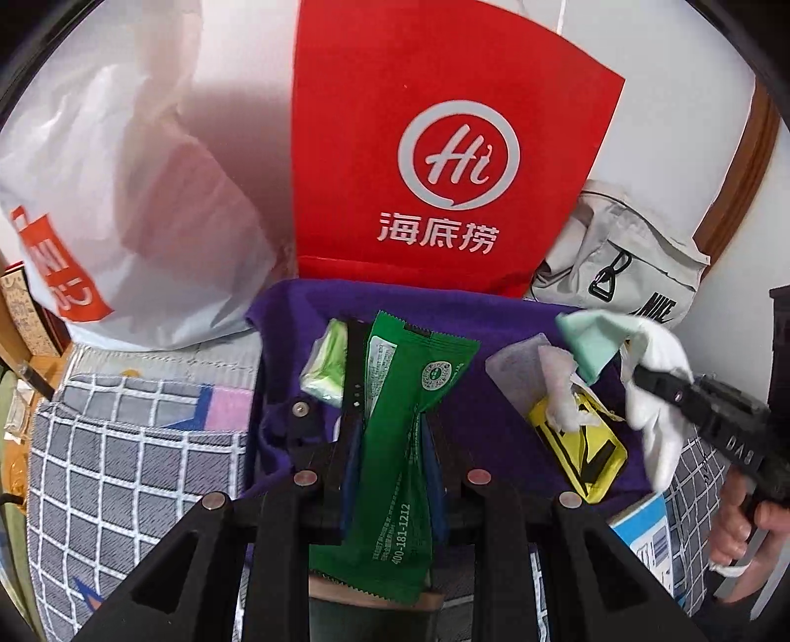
If the arm is centered on the green packet located at <405, 420> and needs to be centered on the yellow pouch, does it move left or right in the camera view? Right
Would a gripper moving from the yellow pouch to the green packet located at <405, 420> need to go leftward in the frame? Yes
